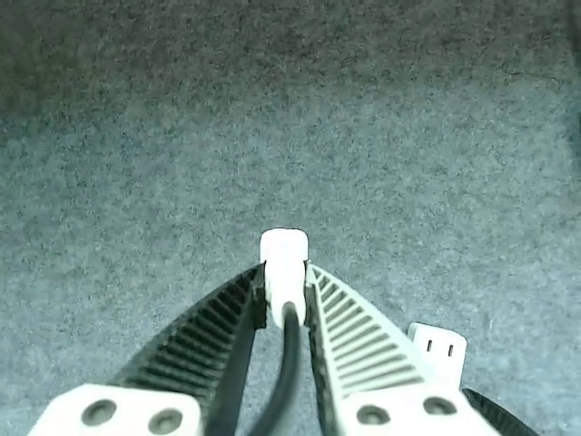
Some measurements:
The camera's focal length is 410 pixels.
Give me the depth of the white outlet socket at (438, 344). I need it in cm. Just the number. 23.2
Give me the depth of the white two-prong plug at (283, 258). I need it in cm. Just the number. 12.7
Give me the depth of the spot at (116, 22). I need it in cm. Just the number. 29.1
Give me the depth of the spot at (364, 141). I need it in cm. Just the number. 27.3
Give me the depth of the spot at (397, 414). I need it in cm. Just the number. 7.1
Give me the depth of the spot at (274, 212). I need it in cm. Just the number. 26.8
